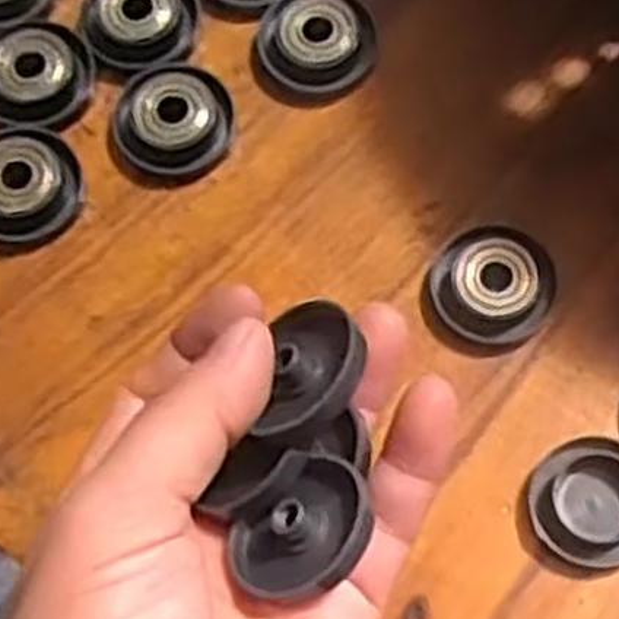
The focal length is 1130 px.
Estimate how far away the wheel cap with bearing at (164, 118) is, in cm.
30.9
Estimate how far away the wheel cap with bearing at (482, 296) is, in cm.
29.8
